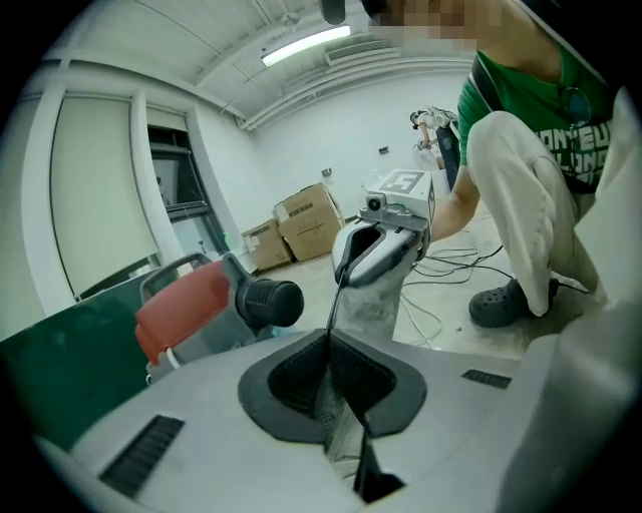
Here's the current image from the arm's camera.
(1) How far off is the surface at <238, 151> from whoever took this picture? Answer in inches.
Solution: It's 77.2 in away.
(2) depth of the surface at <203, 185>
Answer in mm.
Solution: About 1519 mm.
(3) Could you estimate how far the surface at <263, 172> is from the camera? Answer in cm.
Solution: Estimated at 254.6 cm.
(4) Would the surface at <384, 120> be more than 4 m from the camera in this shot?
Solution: no
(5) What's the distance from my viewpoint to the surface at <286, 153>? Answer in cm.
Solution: Maybe 258.1 cm.
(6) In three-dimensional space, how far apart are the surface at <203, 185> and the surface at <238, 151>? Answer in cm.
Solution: About 91.6 cm, straight-line.
